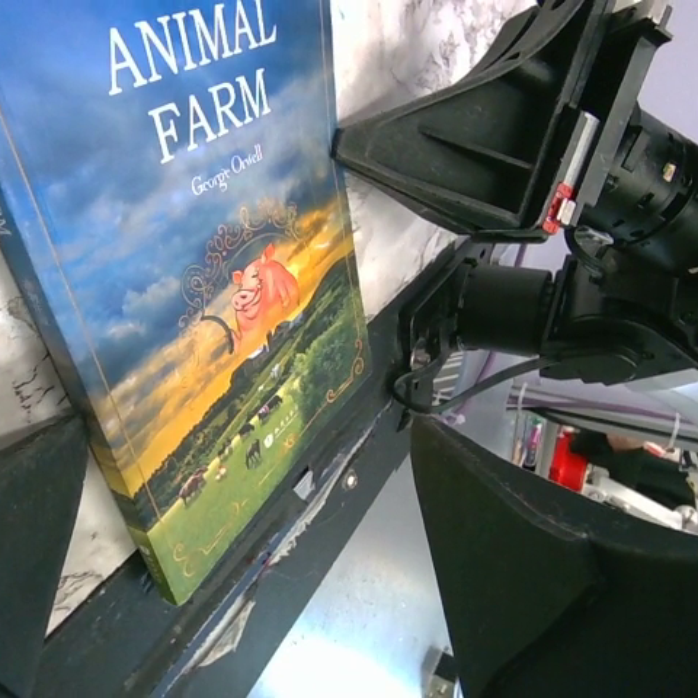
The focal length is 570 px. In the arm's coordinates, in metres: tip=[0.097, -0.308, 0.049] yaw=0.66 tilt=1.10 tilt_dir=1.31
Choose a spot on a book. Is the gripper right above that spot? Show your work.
Book: at (141, 141)
Going straight down, the gripper lands at: (160, 404)
Error right in the picture ≈ -0.002 m
Error up in the picture ≈ 0.071 m
Picture right, in the arm's axes = (cos(yaw), sin(yaw)) = (cos(0.66), sin(0.66)) = (0.790, 0.613)
Picture up, in the arm's axes = (-sin(yaw), cos(yaw)) = (-0.613, 0.790)
Move = error right × picture right + error up × picture up = -0.002 × (0.790, 0.613) + 0.071 × (-0.613, 0.790) = (-0.045, 0.055) m
Goal = tip + move = (0.097, -0.308) + (-0.045, 0.055) = (0.052, -0.253) m
Distance to move = √((-0.045)² + 0.055²) = 0.071 m
Lined up (within 0.02 m)? 0.071 ≥ 0.02, so no
